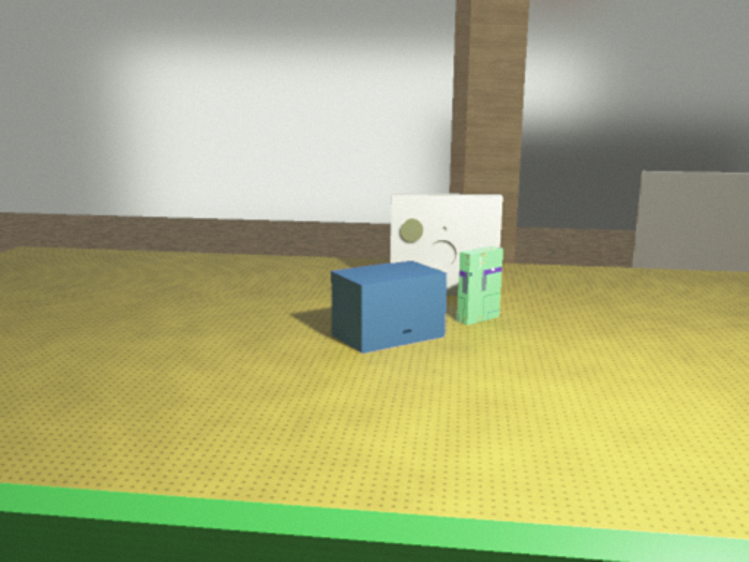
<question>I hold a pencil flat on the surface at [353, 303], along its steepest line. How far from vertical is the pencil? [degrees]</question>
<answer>0</answer>
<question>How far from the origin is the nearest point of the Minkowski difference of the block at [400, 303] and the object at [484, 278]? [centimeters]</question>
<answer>5.0</answer>
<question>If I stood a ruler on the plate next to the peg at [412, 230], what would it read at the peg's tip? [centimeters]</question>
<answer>0.7</answer>
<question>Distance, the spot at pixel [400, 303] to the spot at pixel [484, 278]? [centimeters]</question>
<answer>15.1</answer>
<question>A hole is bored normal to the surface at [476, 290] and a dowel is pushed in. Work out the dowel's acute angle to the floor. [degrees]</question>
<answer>0</answer>
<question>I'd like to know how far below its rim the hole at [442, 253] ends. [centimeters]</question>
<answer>0.8</answer>
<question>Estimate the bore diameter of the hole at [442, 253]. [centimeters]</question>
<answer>4.2</answer>
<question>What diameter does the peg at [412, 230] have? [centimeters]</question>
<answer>3.4</answer>
